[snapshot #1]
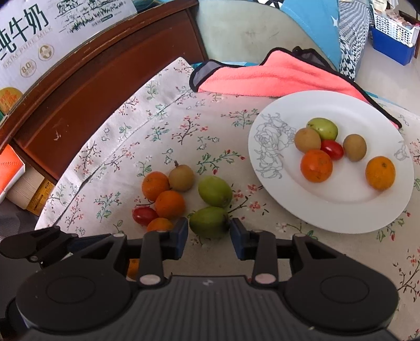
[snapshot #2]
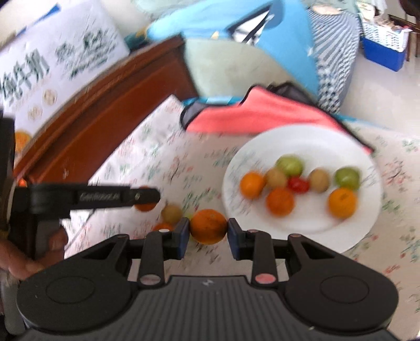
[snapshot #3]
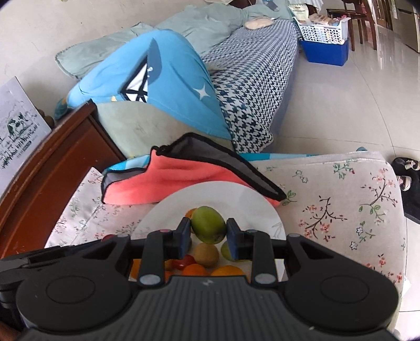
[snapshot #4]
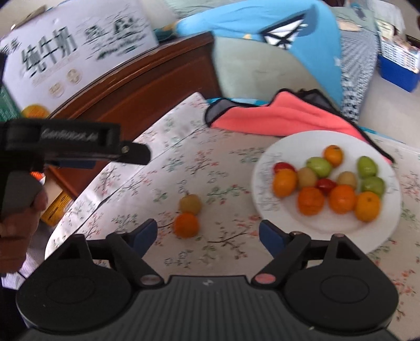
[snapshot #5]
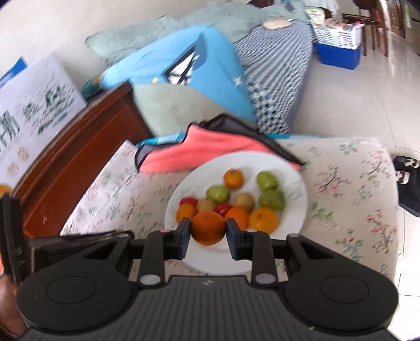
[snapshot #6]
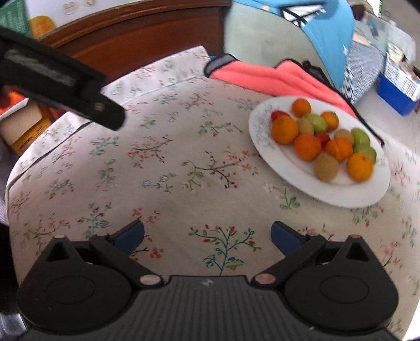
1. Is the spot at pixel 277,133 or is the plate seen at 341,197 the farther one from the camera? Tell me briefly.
The spot at pixel 277,133 is further.
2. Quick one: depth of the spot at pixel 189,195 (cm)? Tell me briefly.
Depth: 18.3 cm.
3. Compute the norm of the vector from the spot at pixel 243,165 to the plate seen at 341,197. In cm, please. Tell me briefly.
Somewhere around 10.8 cm.
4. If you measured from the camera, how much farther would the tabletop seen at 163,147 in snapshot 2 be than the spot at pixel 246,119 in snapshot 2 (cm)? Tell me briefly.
I'd say 7.2 cm.
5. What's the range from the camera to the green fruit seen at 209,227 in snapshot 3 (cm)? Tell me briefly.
About 12.9 cm.
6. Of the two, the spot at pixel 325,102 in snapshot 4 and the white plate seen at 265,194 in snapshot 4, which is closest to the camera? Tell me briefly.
The white plate seen at 265,194 in snapshot 4.
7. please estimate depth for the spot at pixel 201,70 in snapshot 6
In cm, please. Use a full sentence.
The camera is 38.3 cm from the spot at pixel 201,70 in snapshot 6.
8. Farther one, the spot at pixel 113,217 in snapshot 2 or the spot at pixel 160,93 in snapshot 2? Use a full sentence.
The farther one is the spot at pixel 160,93 in snapshot 2.
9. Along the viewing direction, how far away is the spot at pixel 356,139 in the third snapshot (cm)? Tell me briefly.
I'd estimate 60.9 cm.
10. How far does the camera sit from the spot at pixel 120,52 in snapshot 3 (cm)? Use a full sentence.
The camera is 26.6 cm from the spot at pixel 120,52 in snapshot 3.
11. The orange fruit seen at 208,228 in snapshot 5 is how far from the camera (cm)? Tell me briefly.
Around 12.9 cm.
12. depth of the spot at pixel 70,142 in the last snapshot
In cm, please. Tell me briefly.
I'd say 25.5 cm.
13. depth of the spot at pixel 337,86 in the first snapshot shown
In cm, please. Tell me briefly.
That's 21.5 cm.
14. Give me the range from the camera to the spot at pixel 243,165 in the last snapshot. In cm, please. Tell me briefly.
20.0 cm.
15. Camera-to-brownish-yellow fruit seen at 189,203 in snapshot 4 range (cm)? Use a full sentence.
The camera is 23.8 cm from the brownish-yellow fruit seen at 189,203 in snapshot 4.
